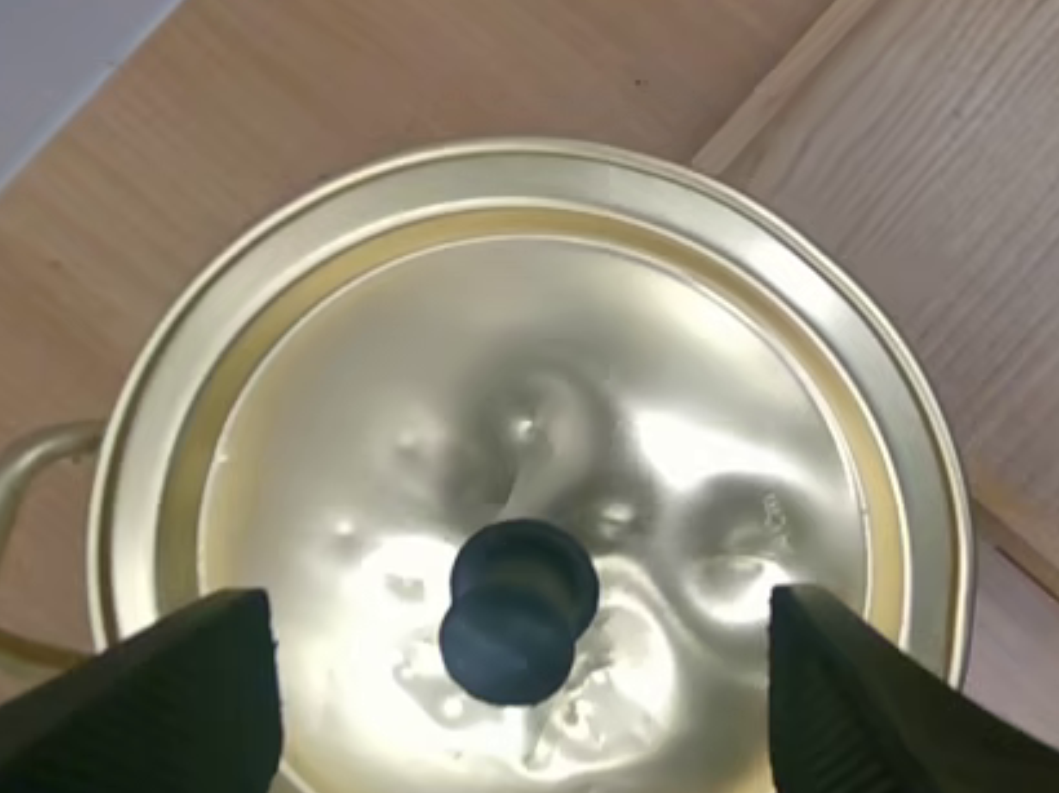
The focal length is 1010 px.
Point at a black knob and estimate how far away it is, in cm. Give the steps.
Location: (520, 579)
Edge pixels: (499, 702), (539, 521)
Apparent size = sqrt((539 - 499)**2 + (702 - 521)**2) = 185 px
Actual size ~ 3.3 cm
Depth = focal length * actual size / apparent size = 1010 * 3.3 / 185 = 18.0 cm
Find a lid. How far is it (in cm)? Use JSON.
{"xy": [520, 406], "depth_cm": 19.3}
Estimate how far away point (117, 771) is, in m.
0.086
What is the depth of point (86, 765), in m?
0.082
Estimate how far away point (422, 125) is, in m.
0.286
